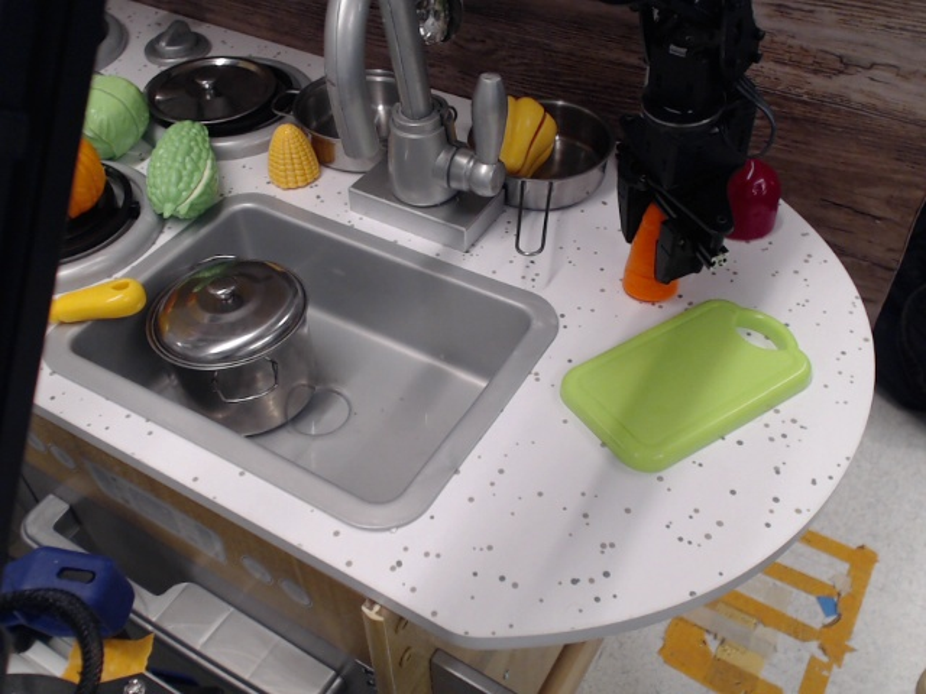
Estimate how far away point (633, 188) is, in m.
0.491
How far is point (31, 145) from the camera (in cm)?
15.2
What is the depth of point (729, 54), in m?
0.388
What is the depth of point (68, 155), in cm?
15.8
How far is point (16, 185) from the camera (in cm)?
15.3
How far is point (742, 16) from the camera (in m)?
0.380
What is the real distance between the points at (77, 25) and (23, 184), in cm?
2.9
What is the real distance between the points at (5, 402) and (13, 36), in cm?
6.9
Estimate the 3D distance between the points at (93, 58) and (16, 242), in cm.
3.5
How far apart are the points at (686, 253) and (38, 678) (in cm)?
35.1
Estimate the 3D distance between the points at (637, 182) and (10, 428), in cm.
38.0
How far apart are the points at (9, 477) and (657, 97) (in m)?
0.340
